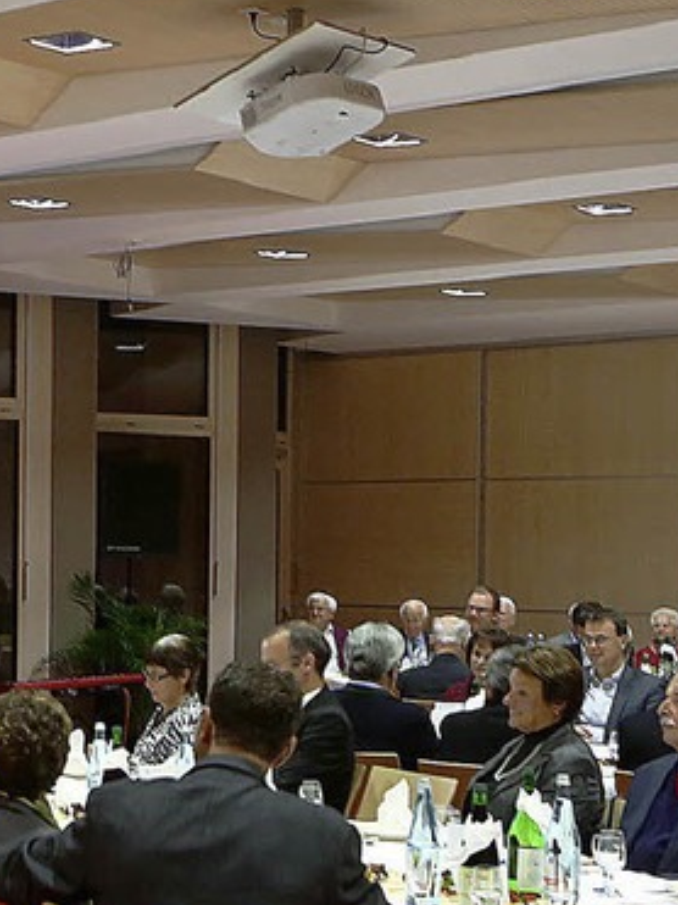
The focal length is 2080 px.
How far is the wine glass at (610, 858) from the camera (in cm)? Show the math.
Endpoints: (608, 828), (608, 895)
Actual size ≈ 18.4 cm
Size in the image = 895 - 828 = 67 px
Distance from the camera = focal length × actual size / size in the image = 2080 × 18.4 / 67 = 571.2 cm
